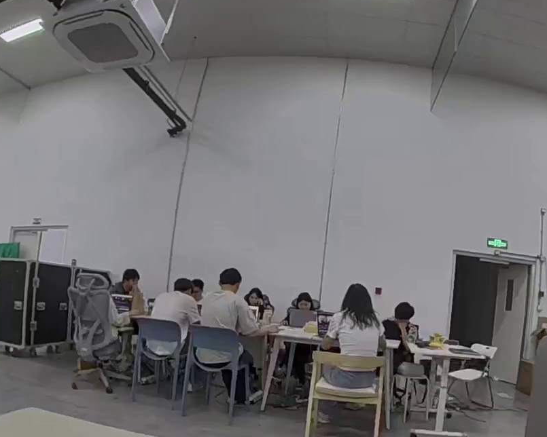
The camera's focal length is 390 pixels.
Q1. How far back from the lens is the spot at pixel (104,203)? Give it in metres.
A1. around 7.11 metres

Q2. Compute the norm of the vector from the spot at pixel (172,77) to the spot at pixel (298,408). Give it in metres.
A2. around 6.60 metres

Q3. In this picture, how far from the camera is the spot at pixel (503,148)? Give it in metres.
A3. around 6.04 metres

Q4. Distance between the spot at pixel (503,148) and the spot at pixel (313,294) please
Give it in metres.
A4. around 4.22 metres

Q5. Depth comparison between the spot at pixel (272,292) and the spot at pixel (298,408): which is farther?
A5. the spot at pixel (272,292)

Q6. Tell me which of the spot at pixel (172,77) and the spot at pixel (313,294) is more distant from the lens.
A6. the spot at pixel (172,77)

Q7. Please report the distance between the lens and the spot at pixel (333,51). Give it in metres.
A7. around 6.82 metres

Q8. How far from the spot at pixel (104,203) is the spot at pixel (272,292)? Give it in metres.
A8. around 3.69 metres

